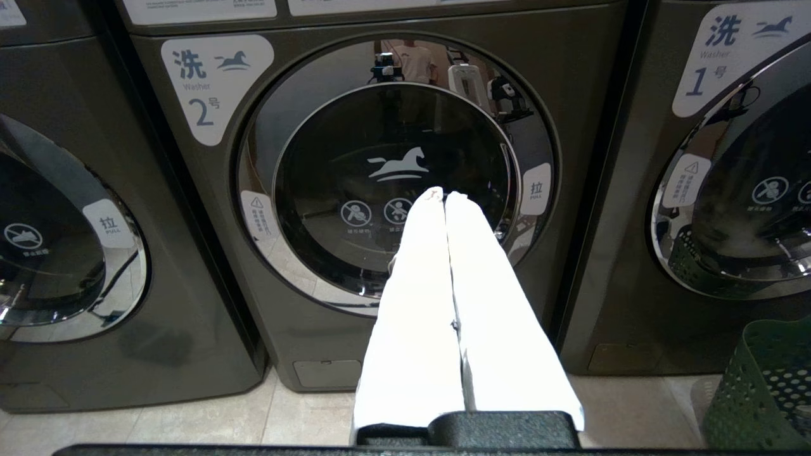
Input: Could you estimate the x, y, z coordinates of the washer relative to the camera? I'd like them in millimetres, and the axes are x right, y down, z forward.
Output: [-597, 218, 880]
